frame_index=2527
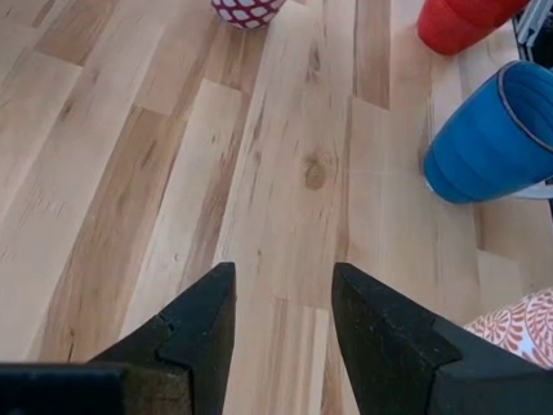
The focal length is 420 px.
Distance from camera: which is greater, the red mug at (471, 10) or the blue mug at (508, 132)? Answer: the red mug
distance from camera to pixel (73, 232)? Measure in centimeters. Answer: 25.6 cm
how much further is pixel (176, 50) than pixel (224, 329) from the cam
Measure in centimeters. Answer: 26.8 cm
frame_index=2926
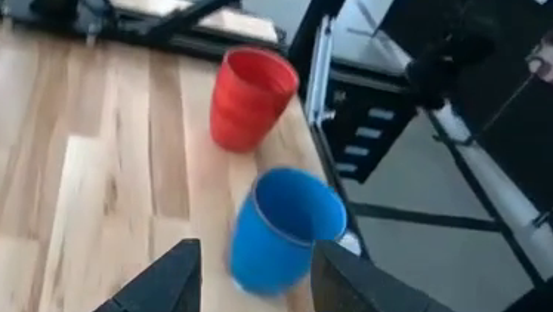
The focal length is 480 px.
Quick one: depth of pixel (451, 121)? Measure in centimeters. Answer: 282.2 cm
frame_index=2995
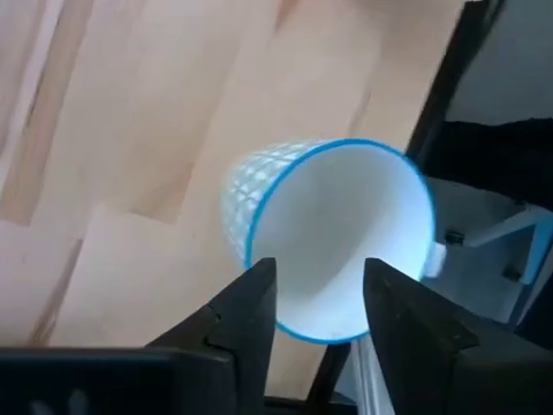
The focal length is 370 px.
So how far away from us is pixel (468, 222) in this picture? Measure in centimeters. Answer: 139.3 cm
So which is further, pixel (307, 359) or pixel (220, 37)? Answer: pixel (307, 359)
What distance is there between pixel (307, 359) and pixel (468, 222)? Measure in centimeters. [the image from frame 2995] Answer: 131.9 cm
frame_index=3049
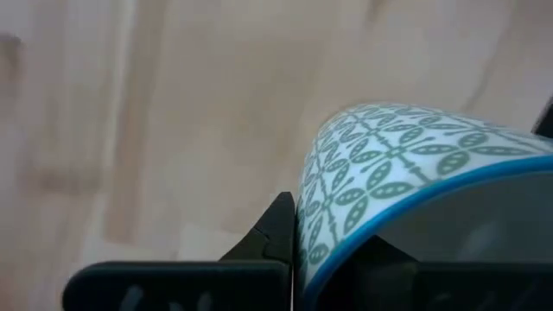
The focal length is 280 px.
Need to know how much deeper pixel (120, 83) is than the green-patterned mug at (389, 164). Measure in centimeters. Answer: 6.2 cm
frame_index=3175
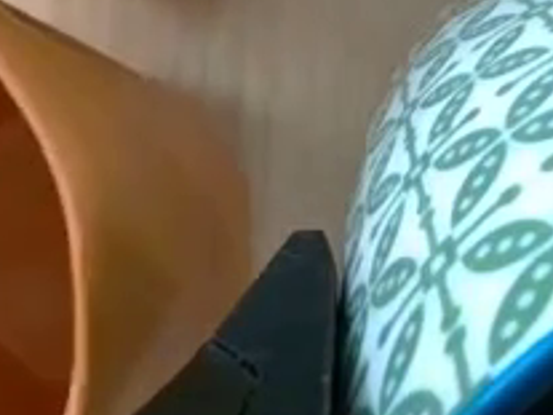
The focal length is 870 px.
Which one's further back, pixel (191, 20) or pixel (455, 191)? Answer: pixel (191, 20)
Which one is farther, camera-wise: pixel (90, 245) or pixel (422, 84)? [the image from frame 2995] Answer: pixel (422, 84)
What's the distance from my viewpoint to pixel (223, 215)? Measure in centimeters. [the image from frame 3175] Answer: 15.7 cm
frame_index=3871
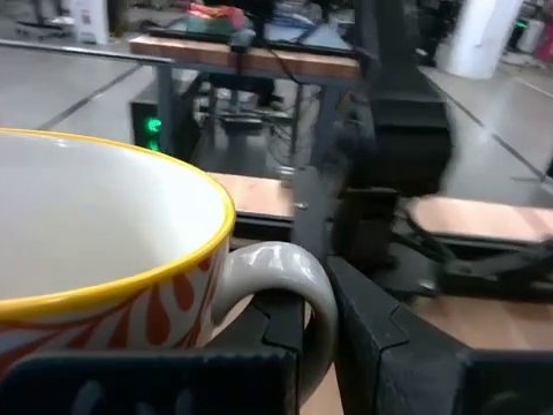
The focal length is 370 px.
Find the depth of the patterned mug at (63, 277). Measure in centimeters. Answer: 12.5 cm
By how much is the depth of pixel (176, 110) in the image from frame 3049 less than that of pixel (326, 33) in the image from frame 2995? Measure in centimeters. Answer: 9.5 cm
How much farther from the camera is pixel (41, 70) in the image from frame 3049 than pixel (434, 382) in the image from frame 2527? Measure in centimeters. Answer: 6.6 cm
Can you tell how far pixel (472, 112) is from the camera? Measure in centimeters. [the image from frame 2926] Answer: 276.3 cm
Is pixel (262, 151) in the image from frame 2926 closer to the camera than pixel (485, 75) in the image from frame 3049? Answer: no
